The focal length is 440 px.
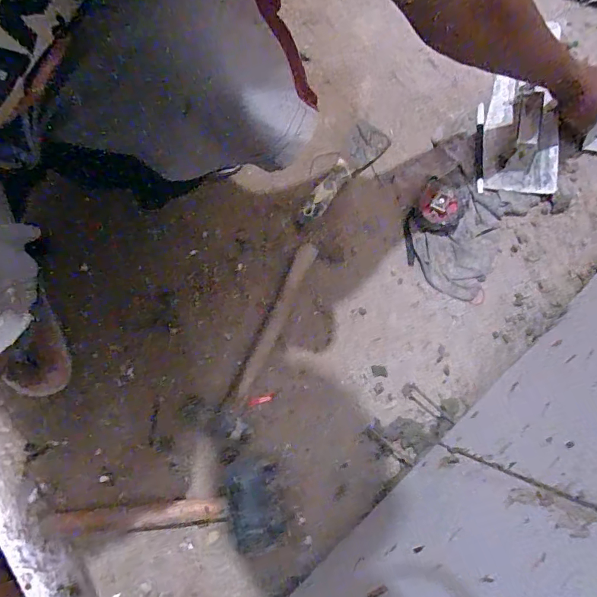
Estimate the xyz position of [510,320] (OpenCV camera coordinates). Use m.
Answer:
(0.305, 0.031, 0.628)

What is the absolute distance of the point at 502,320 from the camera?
2.062 feet

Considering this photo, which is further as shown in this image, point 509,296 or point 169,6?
point 509,296

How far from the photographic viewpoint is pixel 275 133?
0.300m

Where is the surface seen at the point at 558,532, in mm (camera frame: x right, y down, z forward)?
(149, 134, 249)

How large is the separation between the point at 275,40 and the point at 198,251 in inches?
15.36

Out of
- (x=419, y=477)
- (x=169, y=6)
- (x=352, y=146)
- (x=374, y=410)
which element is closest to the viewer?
(x=169, y=6)

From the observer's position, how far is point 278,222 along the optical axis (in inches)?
25.42

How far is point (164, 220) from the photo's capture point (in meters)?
0.639

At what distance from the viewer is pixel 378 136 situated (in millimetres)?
677

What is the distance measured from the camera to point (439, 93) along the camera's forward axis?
2.259 ft

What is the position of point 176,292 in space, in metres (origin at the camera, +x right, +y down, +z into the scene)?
(-0.177, -0.008, 0.633)

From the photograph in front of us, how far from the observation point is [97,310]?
2.025 ft

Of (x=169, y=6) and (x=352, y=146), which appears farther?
(x=352, y=146)

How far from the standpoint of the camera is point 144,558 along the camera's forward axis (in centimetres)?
56.2

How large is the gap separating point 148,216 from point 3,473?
399mm

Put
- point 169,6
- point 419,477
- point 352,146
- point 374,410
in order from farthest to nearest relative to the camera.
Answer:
point 352,146, point 374,410, point 419,477, point 169,6

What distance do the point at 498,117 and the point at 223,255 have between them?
46.9cm

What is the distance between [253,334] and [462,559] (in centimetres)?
38.3

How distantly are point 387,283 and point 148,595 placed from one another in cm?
51.6

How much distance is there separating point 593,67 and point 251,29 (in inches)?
25.61

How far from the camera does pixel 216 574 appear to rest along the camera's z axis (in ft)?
1.835

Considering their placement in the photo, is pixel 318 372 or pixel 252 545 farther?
pixel 318 372
